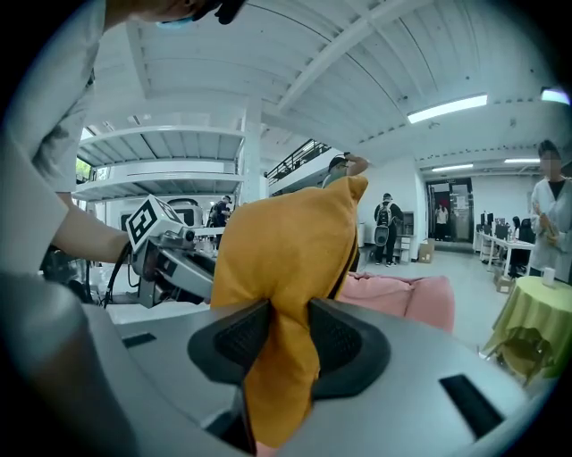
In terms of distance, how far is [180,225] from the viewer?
7.55 inches

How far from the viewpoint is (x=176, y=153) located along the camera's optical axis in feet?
3.61

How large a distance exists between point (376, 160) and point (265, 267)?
439.0 centimetres

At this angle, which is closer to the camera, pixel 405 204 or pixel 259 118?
pixel 259 118

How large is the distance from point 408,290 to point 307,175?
4.36 m

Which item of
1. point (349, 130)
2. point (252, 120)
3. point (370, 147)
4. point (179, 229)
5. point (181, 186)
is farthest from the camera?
point (370, 147)

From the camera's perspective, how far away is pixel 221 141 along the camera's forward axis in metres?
1.06

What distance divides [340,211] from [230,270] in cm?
10.9

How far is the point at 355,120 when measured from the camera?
1.85m

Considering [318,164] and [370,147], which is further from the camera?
[318,164]

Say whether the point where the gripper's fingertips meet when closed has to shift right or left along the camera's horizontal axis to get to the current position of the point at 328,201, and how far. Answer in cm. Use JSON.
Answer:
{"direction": "right", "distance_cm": 4.0}

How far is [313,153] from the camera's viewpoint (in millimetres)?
4191

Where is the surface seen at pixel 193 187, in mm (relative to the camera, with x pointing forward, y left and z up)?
(1164, 972, 438)

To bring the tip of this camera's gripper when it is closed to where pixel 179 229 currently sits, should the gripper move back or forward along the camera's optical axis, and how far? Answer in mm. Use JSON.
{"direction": "forward", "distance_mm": 84}

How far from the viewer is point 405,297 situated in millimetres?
339

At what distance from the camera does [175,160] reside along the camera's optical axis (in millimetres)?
1193

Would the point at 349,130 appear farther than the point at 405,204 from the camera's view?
No

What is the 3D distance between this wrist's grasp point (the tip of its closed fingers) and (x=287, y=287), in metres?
0.009

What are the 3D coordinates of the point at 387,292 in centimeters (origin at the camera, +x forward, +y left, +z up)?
(37.1, -32.7, -20.6)

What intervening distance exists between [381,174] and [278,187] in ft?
13.22

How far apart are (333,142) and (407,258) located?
122.60 inches

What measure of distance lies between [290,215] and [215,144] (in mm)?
1483

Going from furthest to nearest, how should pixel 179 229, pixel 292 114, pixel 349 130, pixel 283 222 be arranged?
pixel 349 130 > pixel 292 114 > pixel 179 229 > pixel 283 222

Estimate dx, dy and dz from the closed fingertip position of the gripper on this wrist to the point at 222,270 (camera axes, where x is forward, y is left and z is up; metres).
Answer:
(0.006, 0.053, 0.018)

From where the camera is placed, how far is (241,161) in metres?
1.48

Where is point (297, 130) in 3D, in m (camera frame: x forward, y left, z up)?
(1.988, -0.129, 1.711)

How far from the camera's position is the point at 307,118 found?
6.203 feet
